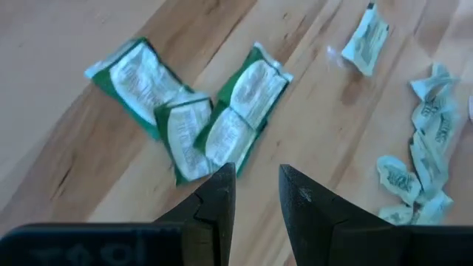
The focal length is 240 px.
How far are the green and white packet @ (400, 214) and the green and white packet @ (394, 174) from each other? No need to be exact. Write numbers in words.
four centimetres

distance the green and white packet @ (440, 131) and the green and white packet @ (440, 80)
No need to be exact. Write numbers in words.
five centimetres

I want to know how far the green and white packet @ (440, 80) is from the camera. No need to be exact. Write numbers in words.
twenty-four centimetres

